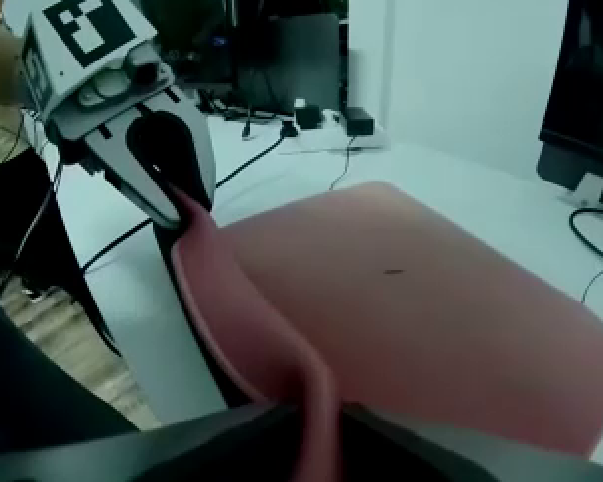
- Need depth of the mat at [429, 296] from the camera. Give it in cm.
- 24.1 cm.
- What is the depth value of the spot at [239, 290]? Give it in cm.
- 15.7 cm.
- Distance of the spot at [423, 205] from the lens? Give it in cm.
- 39.8 cm.
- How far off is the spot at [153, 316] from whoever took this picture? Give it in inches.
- 11.0 in.
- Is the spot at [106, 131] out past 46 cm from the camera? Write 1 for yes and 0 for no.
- 0
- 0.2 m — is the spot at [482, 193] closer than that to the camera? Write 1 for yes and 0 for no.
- 0
